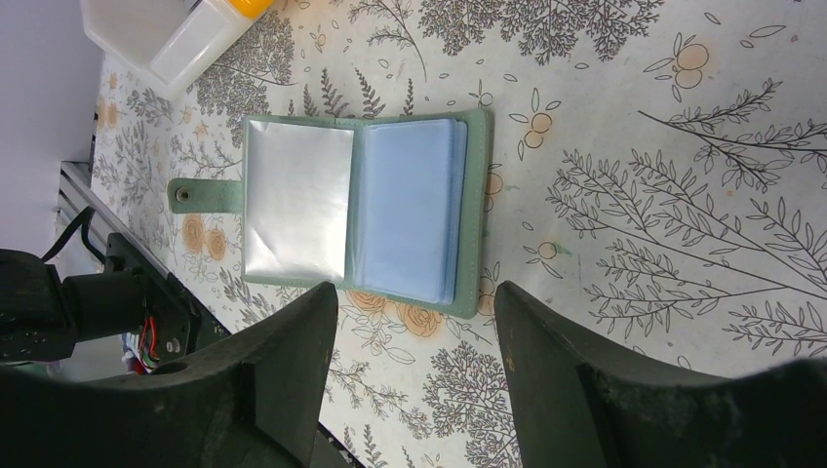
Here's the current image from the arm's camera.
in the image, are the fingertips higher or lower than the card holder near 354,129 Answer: In the image, the fingertips appear lower than the card holder near 354,129.
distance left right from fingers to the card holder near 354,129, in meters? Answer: Estimate: 0.036 m to the left.
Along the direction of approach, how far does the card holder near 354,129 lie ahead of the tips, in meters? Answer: 0.127 m ahead.
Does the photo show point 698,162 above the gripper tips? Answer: Yes.
